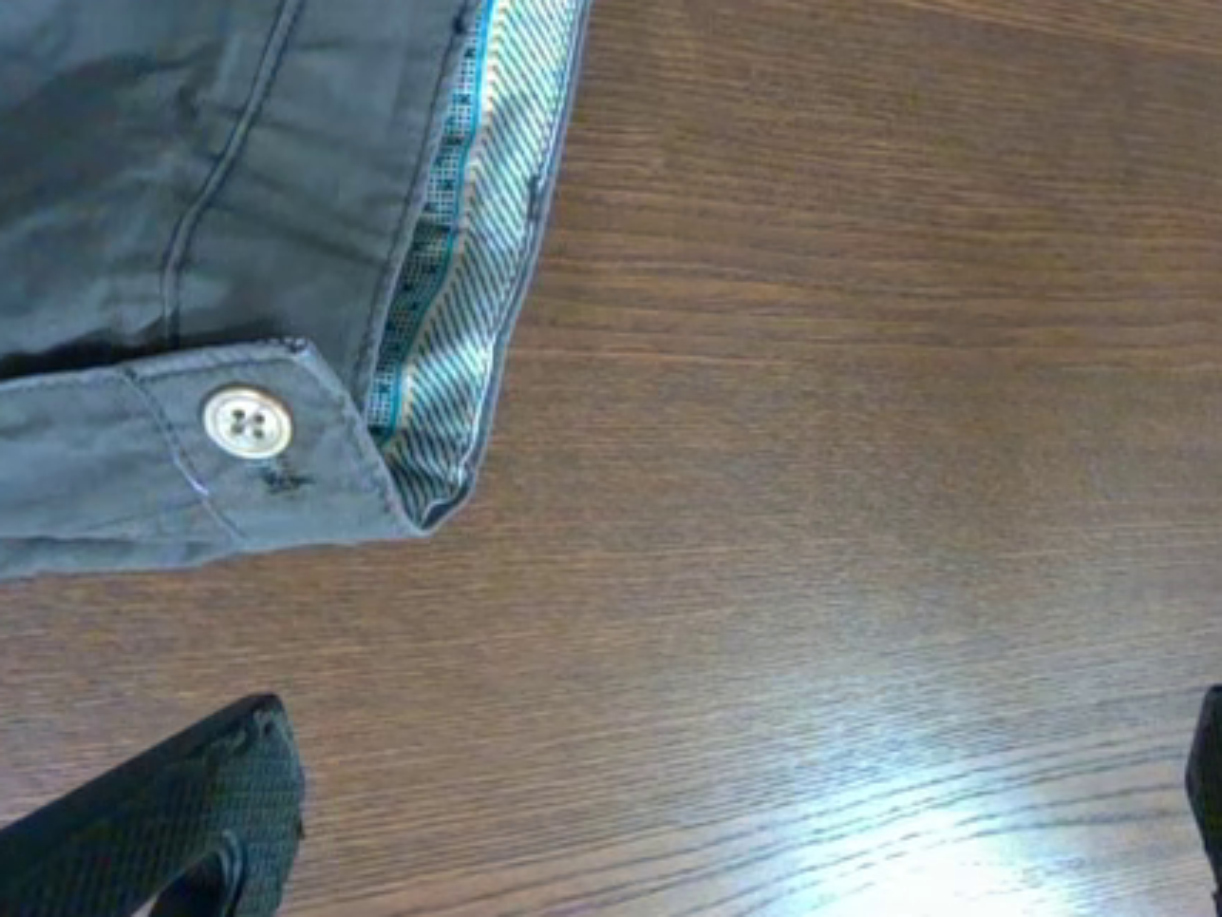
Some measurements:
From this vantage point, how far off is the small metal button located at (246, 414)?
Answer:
Maybe 16.7 centimetres.
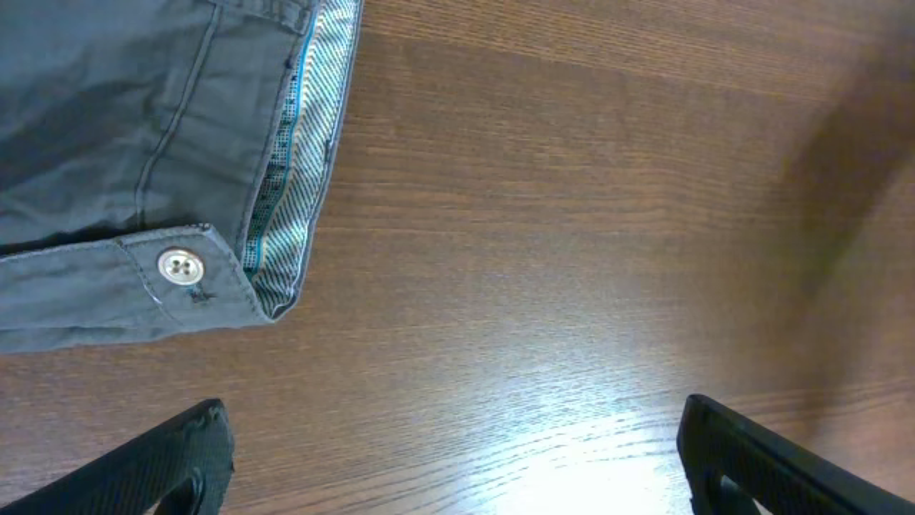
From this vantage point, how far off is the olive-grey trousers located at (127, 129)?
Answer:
Maybe 17.2 centimetres.
